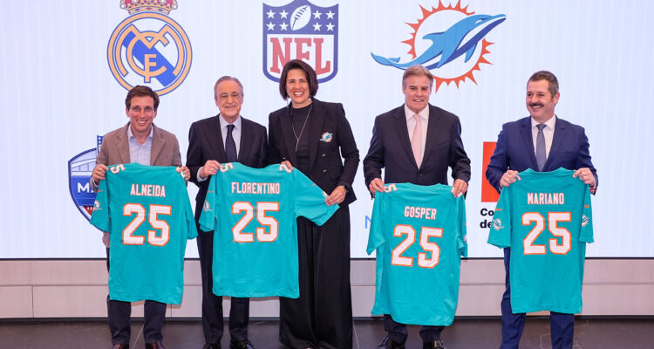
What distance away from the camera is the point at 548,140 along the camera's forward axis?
3068mm

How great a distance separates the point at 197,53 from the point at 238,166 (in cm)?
133

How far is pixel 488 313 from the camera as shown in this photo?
420cm

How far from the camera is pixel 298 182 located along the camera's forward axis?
312 cm

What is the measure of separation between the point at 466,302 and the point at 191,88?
294cm

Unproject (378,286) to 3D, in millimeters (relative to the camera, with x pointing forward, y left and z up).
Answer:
(3146, -330, -726)

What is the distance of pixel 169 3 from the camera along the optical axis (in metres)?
3.87

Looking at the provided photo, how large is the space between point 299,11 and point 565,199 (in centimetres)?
240

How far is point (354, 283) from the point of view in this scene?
414 cm

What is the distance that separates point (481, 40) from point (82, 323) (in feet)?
13.3

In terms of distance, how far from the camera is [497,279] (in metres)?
4.16

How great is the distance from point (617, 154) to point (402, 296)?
94.3 inches

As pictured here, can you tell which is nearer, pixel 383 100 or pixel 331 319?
pixel 331 319

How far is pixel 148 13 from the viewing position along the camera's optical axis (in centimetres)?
387

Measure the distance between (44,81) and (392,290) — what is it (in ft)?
10.5

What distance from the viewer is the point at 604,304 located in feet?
13.7

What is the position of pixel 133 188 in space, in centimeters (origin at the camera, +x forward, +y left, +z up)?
(312, 124, -9)

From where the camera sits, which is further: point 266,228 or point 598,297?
point 598,297

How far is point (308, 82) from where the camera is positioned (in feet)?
10.2

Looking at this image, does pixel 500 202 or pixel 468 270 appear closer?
pixel 500 202

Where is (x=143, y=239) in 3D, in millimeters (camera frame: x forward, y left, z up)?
(3145, 1188, -421)
